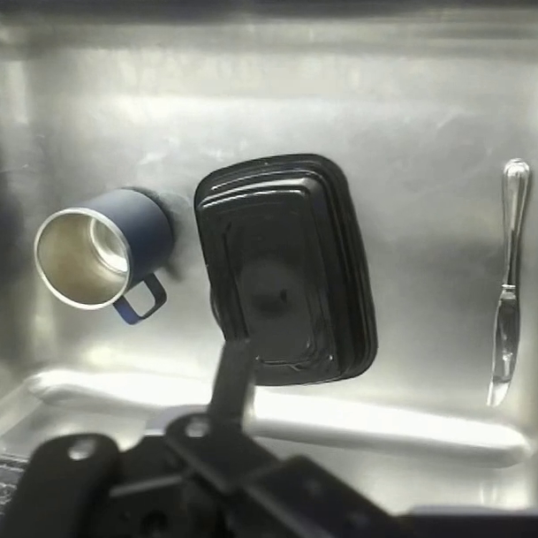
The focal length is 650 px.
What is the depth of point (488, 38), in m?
0.51
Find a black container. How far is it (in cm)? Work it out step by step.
Position in the image: (289, 270)
Endpoints: (266, 158), (306, 384)
Apparent size = sqrt((306 - 266)^2 + (384 - 158)^2) = 230 px
Physical size ≈ 21.5 cm
Distance from the camera = focal length * physical size / apparent size = 650 * 21.5 / 230 = 60.8 cm
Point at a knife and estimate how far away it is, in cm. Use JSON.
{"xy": [509, 285], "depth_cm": 57.6}
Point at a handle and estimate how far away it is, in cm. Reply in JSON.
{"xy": [159, 301], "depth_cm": 62.2}
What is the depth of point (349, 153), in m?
0.57
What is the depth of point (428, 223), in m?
0.58
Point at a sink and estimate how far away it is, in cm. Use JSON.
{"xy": [438, 73], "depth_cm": 53.5}
